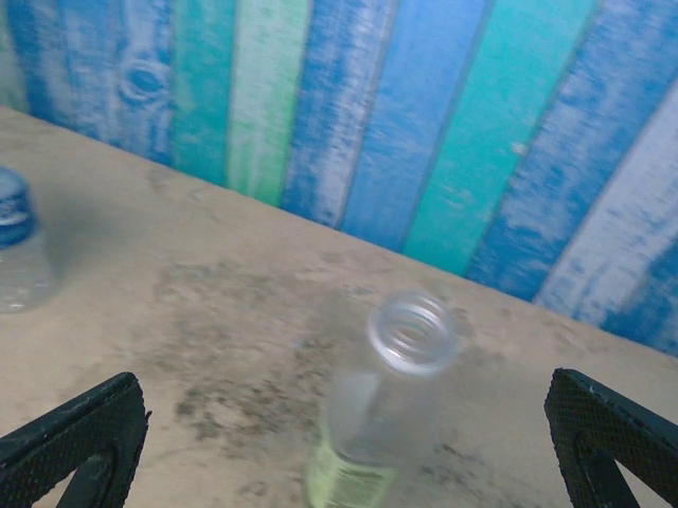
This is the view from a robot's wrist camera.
From this vantage point, how far off is the pale yellow-green bottle at column 385, row 422? Tell me briefly.
Answer: 198 millimetres or so.
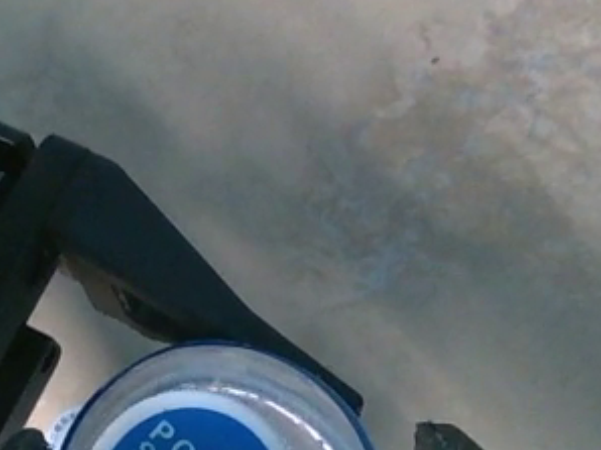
From this vantage point, how far off is the surface at column 517, row 287? Tell me briefly.
Answer: 271 millimetres or so.
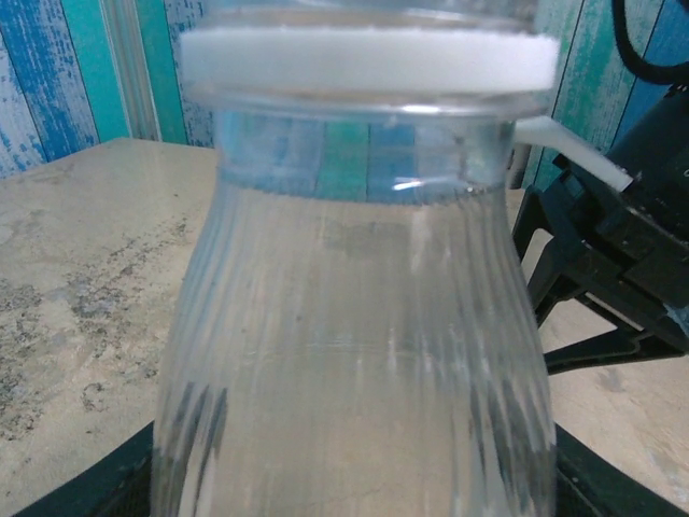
From this vantage point, how far off is the surface at column 92, row 78? Tell me briefly.
Answer: 621 millimetres or so.
